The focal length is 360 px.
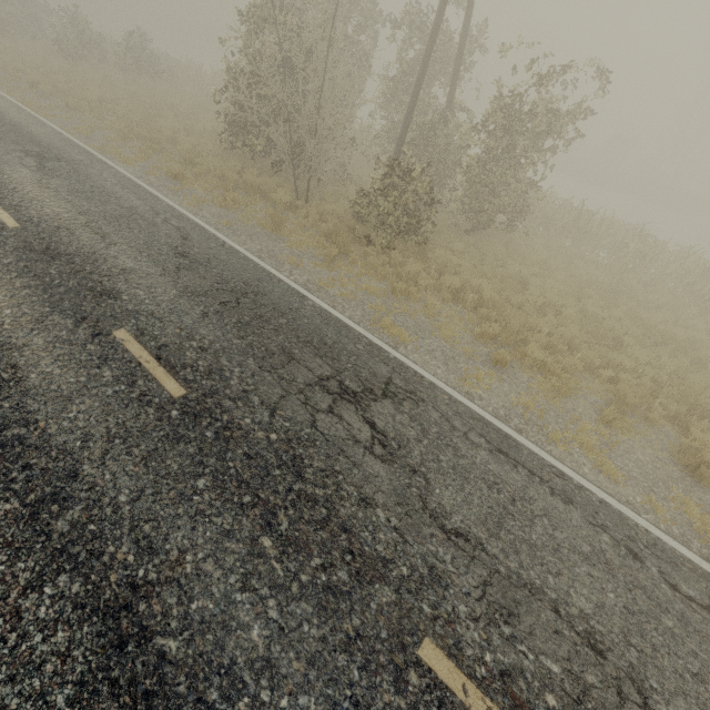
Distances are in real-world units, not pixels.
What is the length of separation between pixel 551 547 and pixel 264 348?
5.05m

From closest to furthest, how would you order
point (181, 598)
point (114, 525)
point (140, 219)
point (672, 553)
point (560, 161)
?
point (181, 598)
point (114, 525)
point (672, 553)
point (140, 219)
point (560, 161)

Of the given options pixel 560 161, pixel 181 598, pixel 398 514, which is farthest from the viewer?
pixel 560 161

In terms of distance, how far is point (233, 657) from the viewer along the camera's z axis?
3.05 meters

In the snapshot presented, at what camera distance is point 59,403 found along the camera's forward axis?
4473 millimetres

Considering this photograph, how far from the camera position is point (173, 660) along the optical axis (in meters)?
2.96

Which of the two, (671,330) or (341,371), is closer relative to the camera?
(341,371)

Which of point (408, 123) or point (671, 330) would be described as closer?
point (671, 330)

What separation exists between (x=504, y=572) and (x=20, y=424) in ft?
19.4

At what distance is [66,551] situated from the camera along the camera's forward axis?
11.0ft

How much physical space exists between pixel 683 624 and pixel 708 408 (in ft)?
18.9

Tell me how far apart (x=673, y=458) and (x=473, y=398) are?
3996mm

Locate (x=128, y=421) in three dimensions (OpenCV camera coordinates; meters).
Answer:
(-2.87, 0.84, 4.49)

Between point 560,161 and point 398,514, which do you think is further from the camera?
point 560,161

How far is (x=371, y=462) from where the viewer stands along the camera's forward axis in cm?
484

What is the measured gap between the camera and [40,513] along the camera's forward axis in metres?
3.55

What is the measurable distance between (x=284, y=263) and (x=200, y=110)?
17257mm

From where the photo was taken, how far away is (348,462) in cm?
476

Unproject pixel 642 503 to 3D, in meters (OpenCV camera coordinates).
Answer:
(4.58, 2.36, 5.65)

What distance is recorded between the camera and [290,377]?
5.71 metres

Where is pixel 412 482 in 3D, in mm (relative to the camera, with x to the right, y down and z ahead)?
(765, 1701, 4754)

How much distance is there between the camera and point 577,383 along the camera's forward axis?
23.4ft

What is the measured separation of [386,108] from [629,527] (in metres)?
17.7
